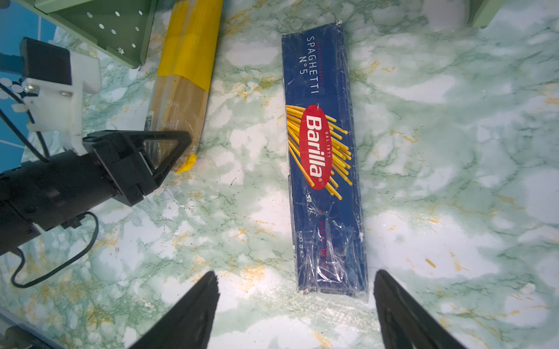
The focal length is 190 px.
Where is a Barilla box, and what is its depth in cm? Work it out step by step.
Position in the image: (329, 239)
Edge pixels: (308, 30), (333, 293)
Size in pixels = √((333 − 308)² + (293 − 30)²) = 264 px
Real size ≈ 26.0 cm
Depth = focal length × real size / size in pixels = 190 × 26.0 / 264 = 18.7 cm
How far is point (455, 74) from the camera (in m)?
0.204
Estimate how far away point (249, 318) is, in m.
0.232
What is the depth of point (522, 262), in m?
0.169
